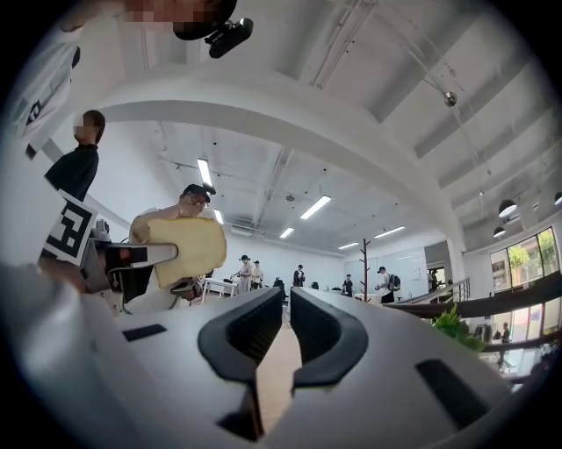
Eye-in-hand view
Q1. What's the distance to the bread seen at (180, 248) from the camera position?
Options: 1.1ft | 2.0ft | 0.6ft
A1. 0.6ft

Q2. Kindly provide the distance between pixel (293, 166) and the bread seen at (180, 248).
Options: 2.5ft | 5.1ft | 10.5ft | 21.8ft
A2. 10.5ft

Q3. How much distance separates the camera from pixel (293, 166)?
Options: 20.5ft | 4.8ft | 10.0ft
A3. 10.0ft

Q4. Depth-wise, pixel (315, 240) or pixel (174, 177): which comes first?
Options: pixel (174, 177) | pixel (315, 240)
A4. pixel (174, 177)

Q5. What is the depth value of pixel (262, 162)?
Options: 9.4ft | 2.0ft | 4.4ft
A5. 9.4ft

